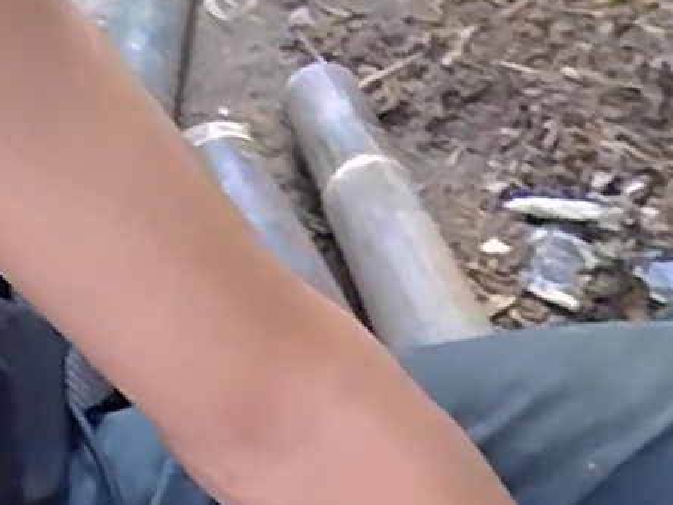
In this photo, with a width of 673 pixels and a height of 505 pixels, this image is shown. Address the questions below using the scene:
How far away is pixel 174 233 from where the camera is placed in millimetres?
315

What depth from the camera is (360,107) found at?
3.362 ft

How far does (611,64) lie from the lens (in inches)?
41.01

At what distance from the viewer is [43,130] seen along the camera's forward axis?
287mm

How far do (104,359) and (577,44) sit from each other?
83.7cm

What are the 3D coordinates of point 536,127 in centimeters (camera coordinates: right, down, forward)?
(19.1, -12.0, 102.3)

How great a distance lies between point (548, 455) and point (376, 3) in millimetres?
845

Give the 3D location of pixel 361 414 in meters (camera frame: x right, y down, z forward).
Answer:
(0.008, 0.057, 0.367)

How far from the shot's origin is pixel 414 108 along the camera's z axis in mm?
1123

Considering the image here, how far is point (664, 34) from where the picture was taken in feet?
3.391

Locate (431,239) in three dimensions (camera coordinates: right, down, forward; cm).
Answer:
(7.7, -1.1, 86.9)

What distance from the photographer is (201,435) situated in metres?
0.362

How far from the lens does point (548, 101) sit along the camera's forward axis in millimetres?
1040

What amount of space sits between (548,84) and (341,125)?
21.8cm

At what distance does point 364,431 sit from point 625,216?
0.609 meters

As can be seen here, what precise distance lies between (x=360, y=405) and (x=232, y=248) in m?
0.077

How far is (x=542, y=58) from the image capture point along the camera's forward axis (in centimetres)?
107.6

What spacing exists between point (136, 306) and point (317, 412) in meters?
0.080
